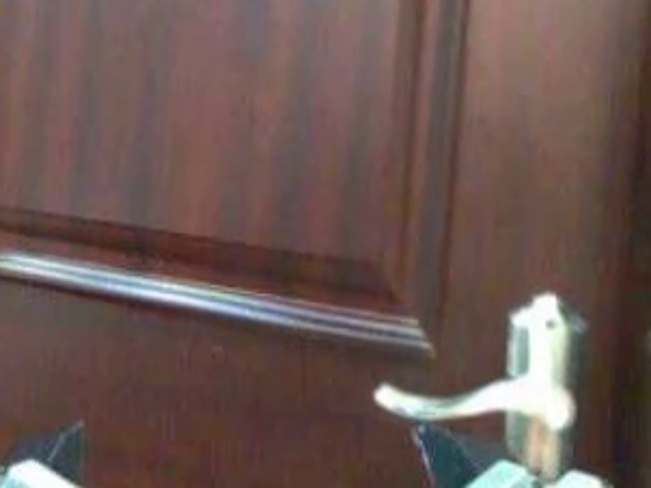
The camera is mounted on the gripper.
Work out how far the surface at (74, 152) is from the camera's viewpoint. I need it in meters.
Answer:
0.570m
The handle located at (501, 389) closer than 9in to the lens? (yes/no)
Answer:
no
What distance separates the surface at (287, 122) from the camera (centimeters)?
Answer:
54.2cm
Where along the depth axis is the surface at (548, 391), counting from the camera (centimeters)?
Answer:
49.5cm
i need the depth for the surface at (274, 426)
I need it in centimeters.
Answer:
54.4cm
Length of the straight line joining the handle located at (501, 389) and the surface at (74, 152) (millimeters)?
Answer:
360mm
